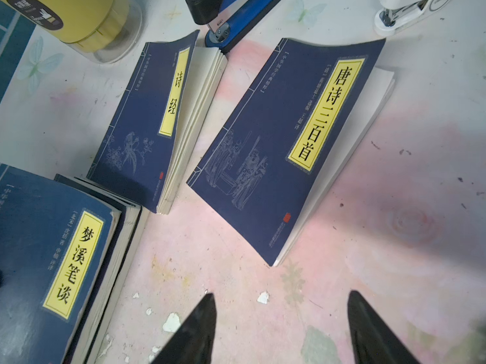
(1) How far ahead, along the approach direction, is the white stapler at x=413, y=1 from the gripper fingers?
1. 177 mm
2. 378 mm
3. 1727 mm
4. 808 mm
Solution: 1. 177 mm
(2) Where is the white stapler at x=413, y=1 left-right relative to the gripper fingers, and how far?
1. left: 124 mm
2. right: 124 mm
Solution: 2. right: 124 mm
